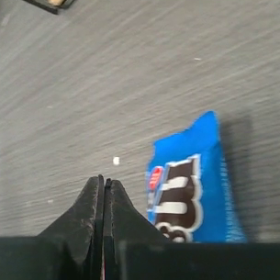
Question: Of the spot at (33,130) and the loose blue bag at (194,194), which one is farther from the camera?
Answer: The spot at (33,130).

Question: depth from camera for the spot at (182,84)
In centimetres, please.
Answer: 20.5 centimetres.

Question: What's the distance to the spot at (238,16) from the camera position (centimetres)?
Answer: 18.5 centimetres.

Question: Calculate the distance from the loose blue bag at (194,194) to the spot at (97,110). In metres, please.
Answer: 0.116 metres.

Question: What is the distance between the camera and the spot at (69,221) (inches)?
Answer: 3.7 inches.

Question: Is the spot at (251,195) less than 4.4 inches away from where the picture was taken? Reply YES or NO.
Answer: NO.

